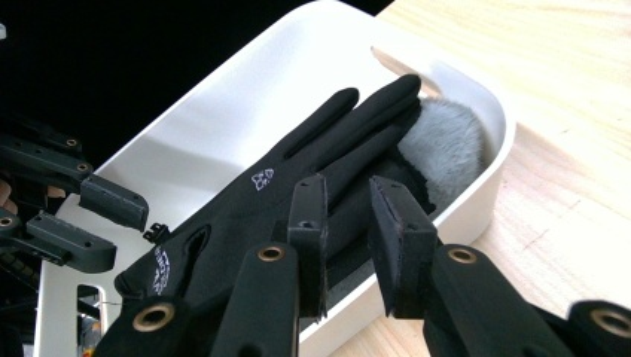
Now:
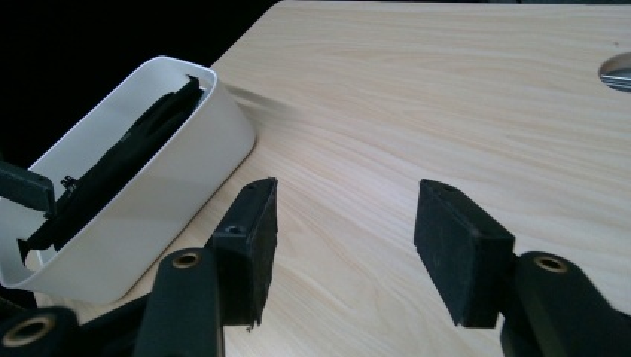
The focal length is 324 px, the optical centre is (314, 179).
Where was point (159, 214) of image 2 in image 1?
out of view
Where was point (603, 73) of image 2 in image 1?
out of view
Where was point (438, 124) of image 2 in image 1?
out of view
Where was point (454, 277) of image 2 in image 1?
on the gripper
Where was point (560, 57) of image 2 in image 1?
out of view
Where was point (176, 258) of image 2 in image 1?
on the gripper
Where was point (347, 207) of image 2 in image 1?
out of view
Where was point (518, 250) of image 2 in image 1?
out of view
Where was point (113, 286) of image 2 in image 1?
out of view
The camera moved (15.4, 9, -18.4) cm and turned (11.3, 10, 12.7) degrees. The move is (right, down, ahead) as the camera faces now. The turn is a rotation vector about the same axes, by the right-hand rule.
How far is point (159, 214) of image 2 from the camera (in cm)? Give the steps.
Same point in image 1: out of view, so can't triangulate
Depth by eye ~ 33.1 cm
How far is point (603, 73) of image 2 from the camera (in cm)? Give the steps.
Same point in image 1: out of view, so can't triangulate
Depth by eye ~ 27.8 cm
